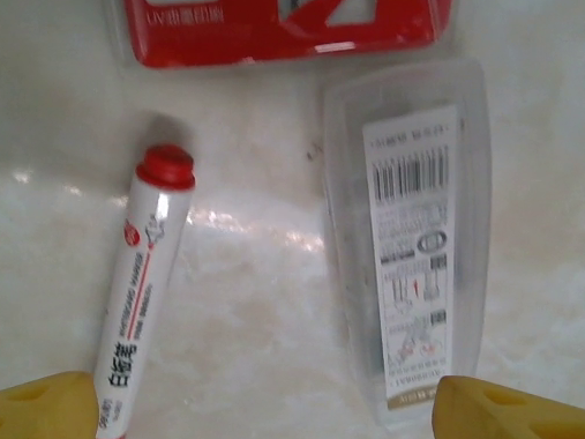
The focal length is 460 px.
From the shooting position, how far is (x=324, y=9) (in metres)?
0.109

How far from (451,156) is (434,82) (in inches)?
0.78

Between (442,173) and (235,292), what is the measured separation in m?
0.075

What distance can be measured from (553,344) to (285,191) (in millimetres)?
141

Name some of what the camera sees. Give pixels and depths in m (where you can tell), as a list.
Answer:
- red-and-white marker (142, 309): 0.130 m
- clear plastic case (407, 262)
- red packet (279, 1): 0.106 m

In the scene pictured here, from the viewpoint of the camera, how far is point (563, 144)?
0.150m

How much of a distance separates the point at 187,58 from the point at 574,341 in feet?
0.631

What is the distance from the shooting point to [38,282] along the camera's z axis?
13.7 centimetres

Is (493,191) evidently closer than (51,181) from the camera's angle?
No

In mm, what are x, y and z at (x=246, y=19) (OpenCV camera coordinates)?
(-11, -47, 106)

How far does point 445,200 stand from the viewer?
0.128 meters

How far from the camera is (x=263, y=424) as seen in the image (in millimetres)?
187

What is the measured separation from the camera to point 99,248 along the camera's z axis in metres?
0.135

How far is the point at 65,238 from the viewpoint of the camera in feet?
0.432

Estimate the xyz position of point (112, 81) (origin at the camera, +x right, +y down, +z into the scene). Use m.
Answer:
(-0.046, -0.035, 0.114)

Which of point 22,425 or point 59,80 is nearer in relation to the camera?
point 22,425

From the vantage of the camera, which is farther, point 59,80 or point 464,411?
point 59,80

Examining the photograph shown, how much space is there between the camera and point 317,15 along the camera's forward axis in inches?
4.29
